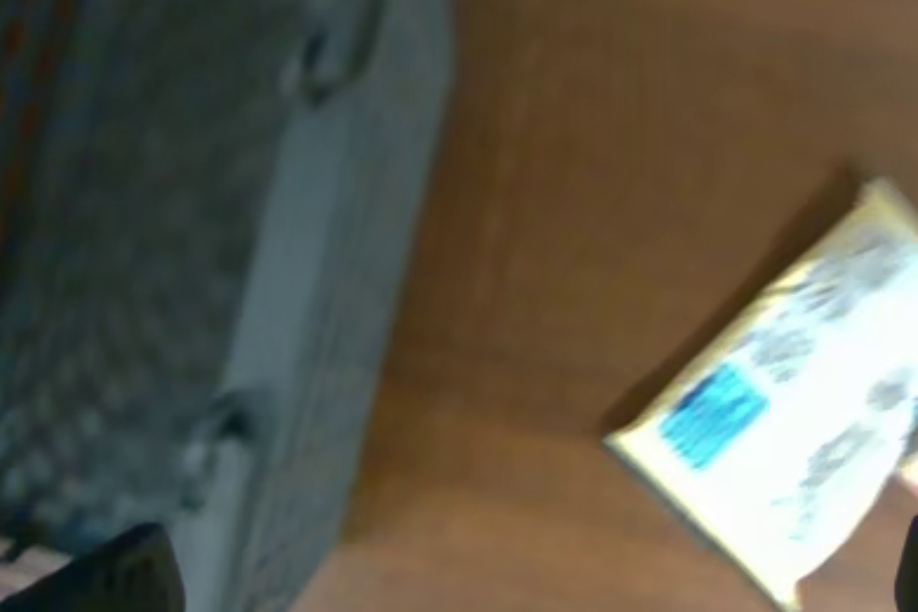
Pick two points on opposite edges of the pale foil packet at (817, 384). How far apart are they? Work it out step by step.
Real size ≈ 11.2 cm
Edge pixels: (745, 311), (895, 463)
Size in the image = sqrt((895 - 745)^2 + (463 - 311)^2) = 214 px
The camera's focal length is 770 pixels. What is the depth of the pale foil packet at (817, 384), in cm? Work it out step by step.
Depth = focal length * real size / size in the image = 770 * 11.2 / 214 = 40.3 cm
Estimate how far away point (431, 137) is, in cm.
45.2
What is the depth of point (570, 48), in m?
0.476
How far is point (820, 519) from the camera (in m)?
0.404
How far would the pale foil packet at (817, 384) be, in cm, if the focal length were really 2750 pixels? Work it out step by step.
Depth = focal length * real size / size in the image = 2750 * 11.2 / 214 = 143.9 cm
